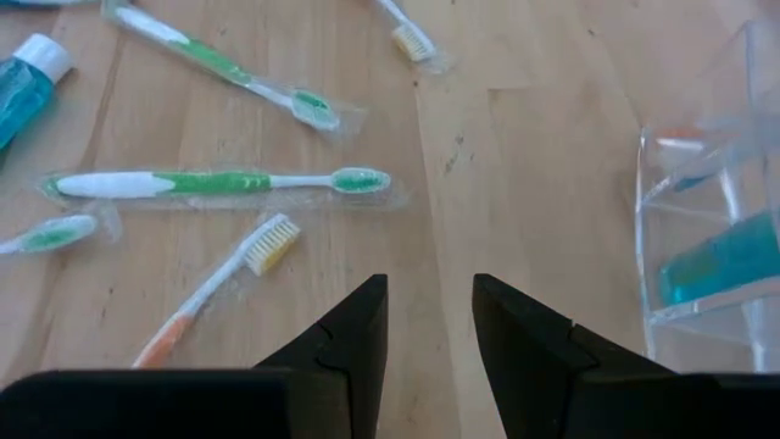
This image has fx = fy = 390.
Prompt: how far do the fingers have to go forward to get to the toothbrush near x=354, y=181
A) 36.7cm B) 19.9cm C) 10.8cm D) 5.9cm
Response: C

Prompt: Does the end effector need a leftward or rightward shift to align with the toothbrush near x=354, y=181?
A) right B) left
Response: B

